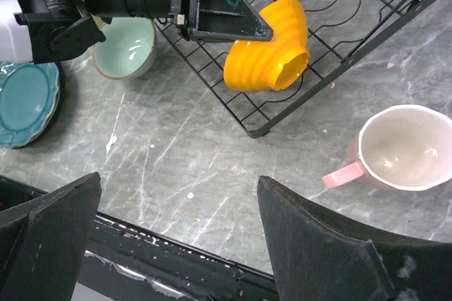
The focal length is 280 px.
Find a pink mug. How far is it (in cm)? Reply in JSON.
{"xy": [401, 149], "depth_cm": 33.5}
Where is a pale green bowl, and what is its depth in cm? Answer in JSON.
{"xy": [125, 54], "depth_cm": 48.9}
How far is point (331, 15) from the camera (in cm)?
40.8
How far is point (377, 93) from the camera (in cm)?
37.6
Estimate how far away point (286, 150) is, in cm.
40.3
